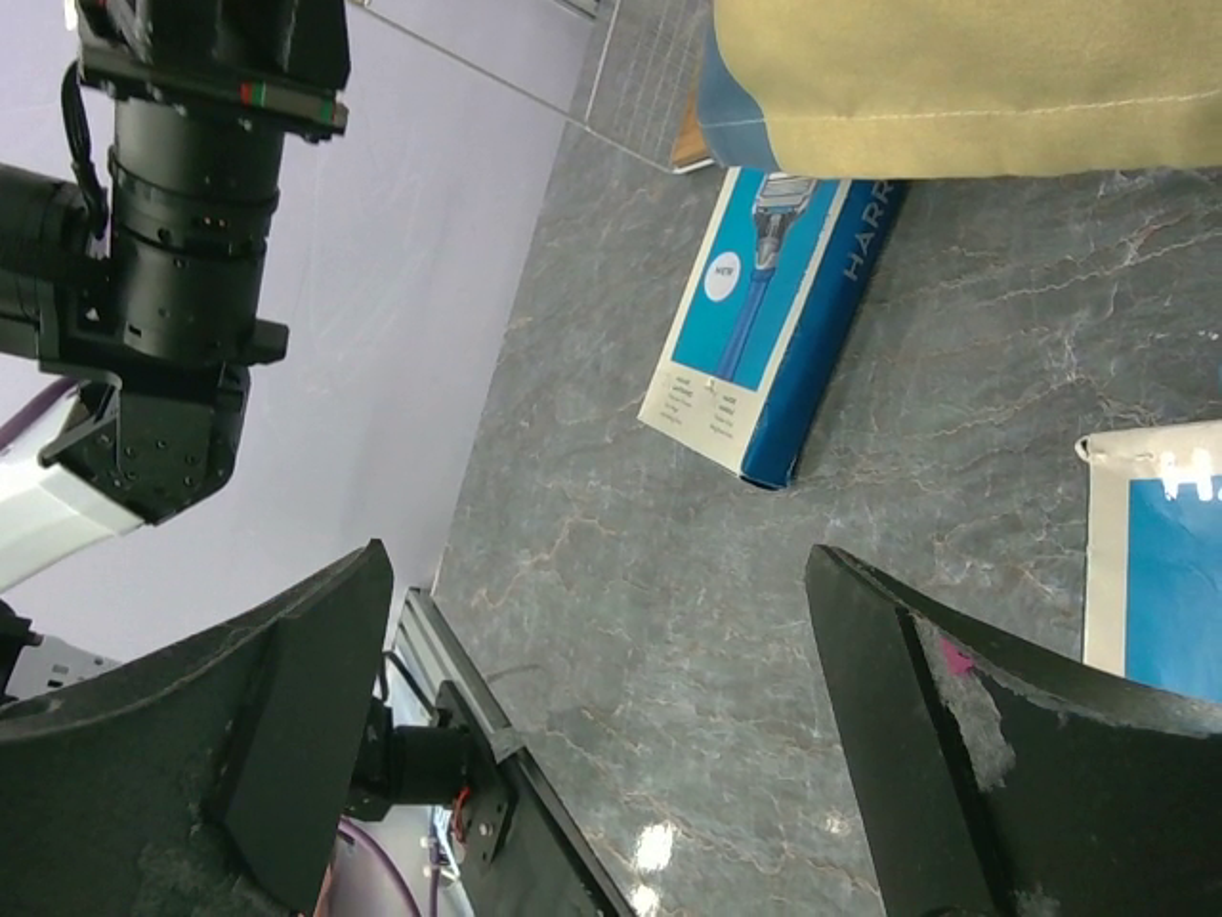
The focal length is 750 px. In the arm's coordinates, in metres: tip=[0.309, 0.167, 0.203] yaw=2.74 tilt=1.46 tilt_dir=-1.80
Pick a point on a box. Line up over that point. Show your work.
Box: at (791, 247)
Going straight down, the gripper lands at: (1092, 672)
Gap right in the picture ≈ -0.063 m
Gap up in the picture ≈ 0.219 m
Picture right, in the arm's axes = (cos(yaw), sin(yaw)) = (cos(2.74), sin(2.74)) = (-0.920, 0.391)
Picture up, in the arm's axes = (-sin(yaw), cos(yaw)) = (-0.391, -0.920)
Move = gap right * picture right + gap up * picture up = -0.063 * (-0.920, 0.391) + 0.219 * (-0.391, -0.920) = (-0.028, -0.226) m
Goal = tip + move = (0.309, 0.167) + (-0.028, -0.226) = (0.281, -0.059) m
Length of the move = sqrt((-0.028)^2 + (-0.226)^2) = 0.228 m
Lined up before the move (within 0.02 m)? 0.228 >= 0.02, so no
